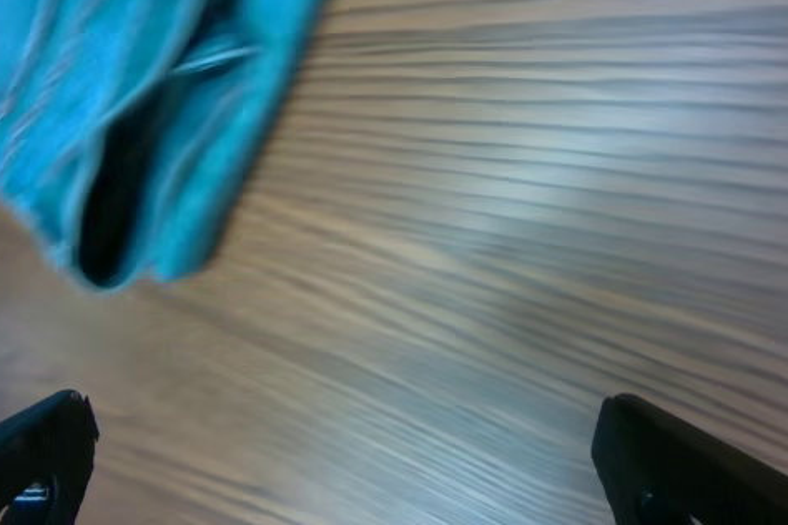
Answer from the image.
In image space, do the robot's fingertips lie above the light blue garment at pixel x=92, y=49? No
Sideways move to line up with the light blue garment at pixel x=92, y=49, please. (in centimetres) Left: 13.3 cm
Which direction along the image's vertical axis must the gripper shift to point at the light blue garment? Up
